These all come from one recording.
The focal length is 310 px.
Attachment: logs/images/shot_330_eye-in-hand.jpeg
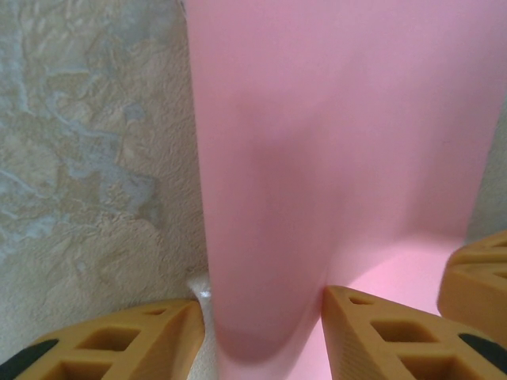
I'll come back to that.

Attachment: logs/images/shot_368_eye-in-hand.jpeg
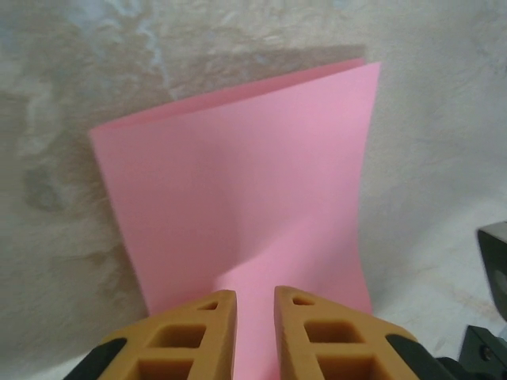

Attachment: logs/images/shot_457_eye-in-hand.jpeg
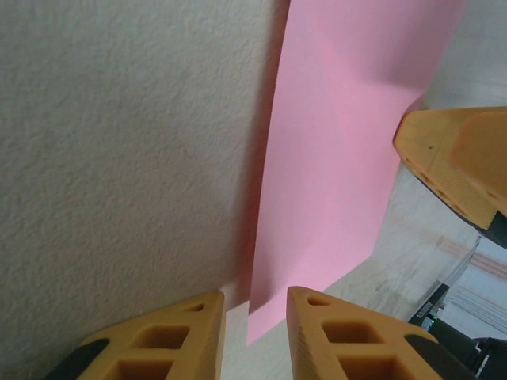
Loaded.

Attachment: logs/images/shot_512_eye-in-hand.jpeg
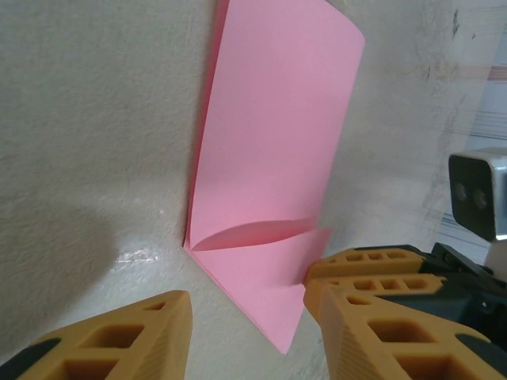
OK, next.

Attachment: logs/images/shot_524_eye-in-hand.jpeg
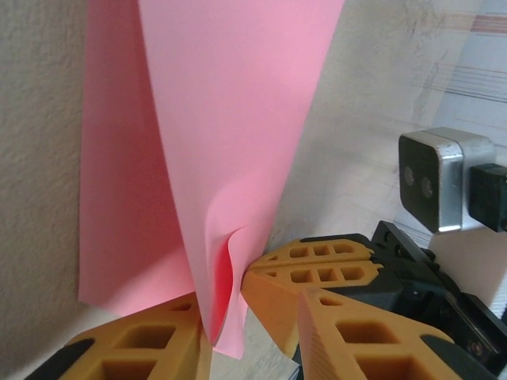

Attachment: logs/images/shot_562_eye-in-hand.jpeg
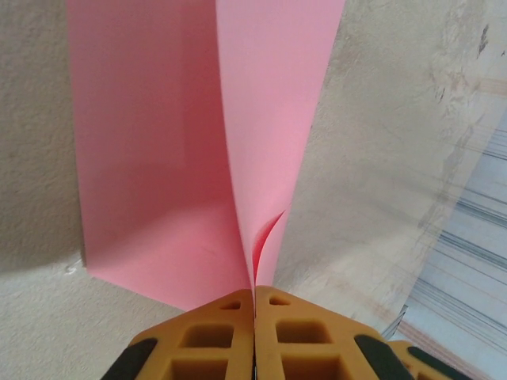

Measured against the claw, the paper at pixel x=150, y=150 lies left.
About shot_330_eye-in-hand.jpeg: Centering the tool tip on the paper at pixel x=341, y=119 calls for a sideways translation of 2 cm to the right.
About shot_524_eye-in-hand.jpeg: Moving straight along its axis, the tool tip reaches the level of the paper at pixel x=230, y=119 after 3 cm.
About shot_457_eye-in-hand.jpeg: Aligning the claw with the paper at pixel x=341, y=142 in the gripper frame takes 3 cm to the right and 4 cm up.
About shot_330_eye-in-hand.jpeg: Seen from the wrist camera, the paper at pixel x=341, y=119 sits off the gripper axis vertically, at 5 cm up.
